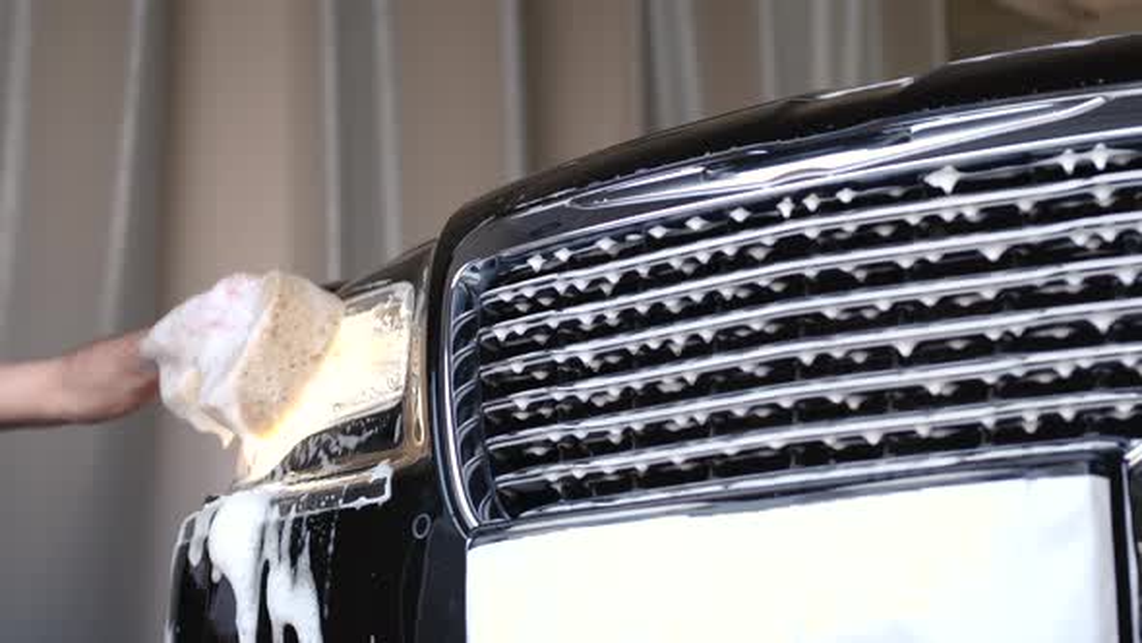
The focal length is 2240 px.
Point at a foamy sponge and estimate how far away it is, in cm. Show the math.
Location: (242, 351)
Edges: (163, 399), (333, 295)
Size in pixels = sqrt((333 - 163)^2 + (399 - 295)^2) = 199 px
Real size ≈ 17.5 cm
Depth = focal length * real size / size in pixels = 2240 * 17.5 / 199 = 197.0 cm
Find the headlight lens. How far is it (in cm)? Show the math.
Location: (347, 374)
Edges: (248, 479), (415, 297)
Size in pixels = sqrt((415 - 248)^2 + (479 - 297)^2) = 247 px
Real size ≈ 21.4 cm
Depth = focal length * real size / size in pixels = 2240 * 21.4 / 247 = 194.1 cm
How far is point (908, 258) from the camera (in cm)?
157.6
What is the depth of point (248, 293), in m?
1.973
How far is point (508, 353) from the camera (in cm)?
179.9
